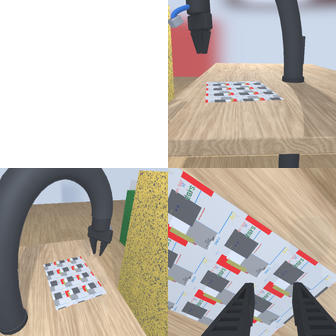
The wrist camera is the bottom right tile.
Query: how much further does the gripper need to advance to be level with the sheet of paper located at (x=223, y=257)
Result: About 11.8 cm
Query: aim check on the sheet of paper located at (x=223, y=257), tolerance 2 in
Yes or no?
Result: No
